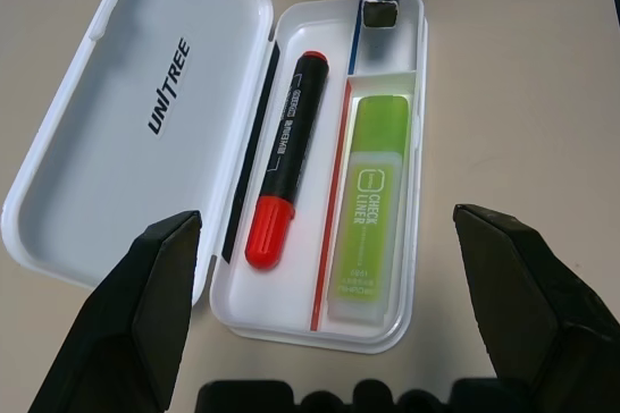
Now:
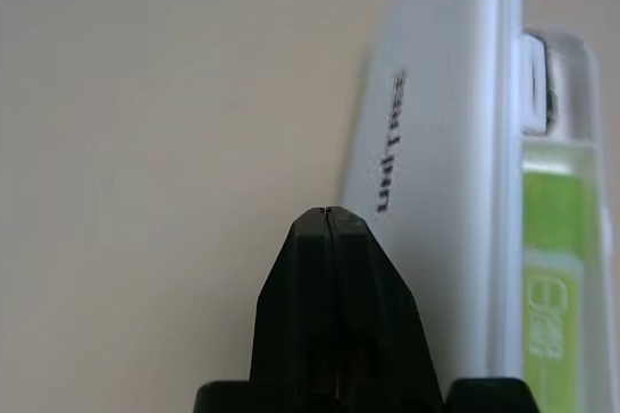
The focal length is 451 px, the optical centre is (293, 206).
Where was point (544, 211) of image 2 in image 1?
[371, 123]
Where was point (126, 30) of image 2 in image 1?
hidden
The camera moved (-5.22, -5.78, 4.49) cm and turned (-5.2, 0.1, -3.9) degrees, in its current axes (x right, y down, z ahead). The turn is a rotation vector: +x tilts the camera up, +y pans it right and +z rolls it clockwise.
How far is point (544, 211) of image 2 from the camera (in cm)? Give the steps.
In image 1: (371, 123)
Lens distortion: small
Corrected for the turn = (371, 123) rotated by (5.2, -0.1, 3.9) degrees = (379, 86)
Disparity in x = 379 − 544 = -165 px
Pixels from centre = 379 − 293 = 86 px
Depth = (focal length × move right − pixels from centre × move ahead) / disparity = (451 × (-5.22) − 86 × 4.49) / (-165) = (-2354.22 − 386.14) / (-165) = -2740.36 / (-165) = 16.6 cm
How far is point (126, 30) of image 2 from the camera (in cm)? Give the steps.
In image 1: hidden, so can't triangulate
Depth ≈ 29.5 cm
